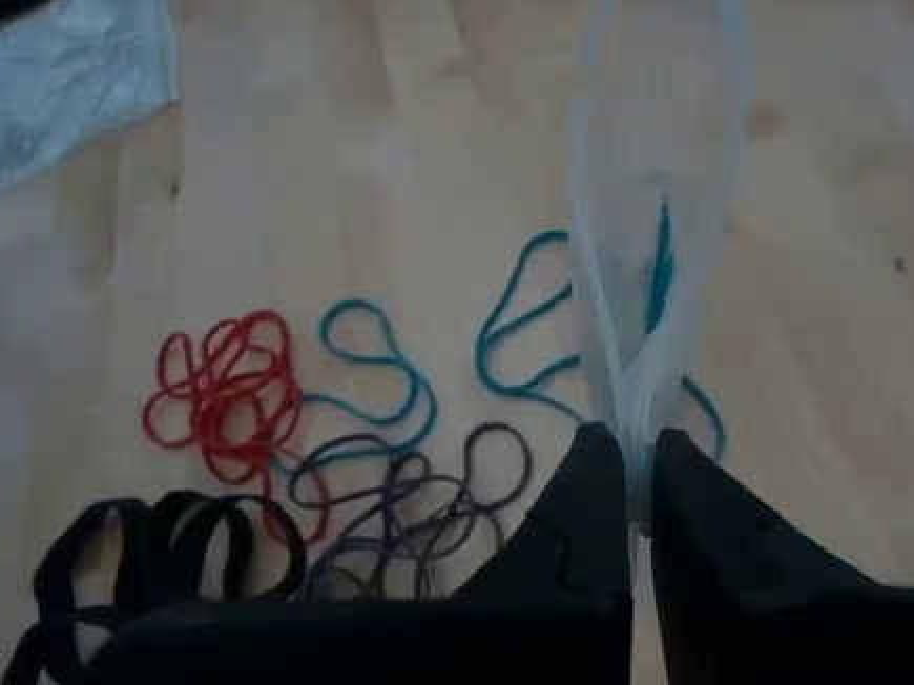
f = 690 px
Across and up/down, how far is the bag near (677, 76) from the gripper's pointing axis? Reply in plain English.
It's 4.5cm to the right and 6.1cm up in the gripper's frame.
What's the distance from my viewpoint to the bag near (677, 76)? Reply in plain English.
32.5cm.
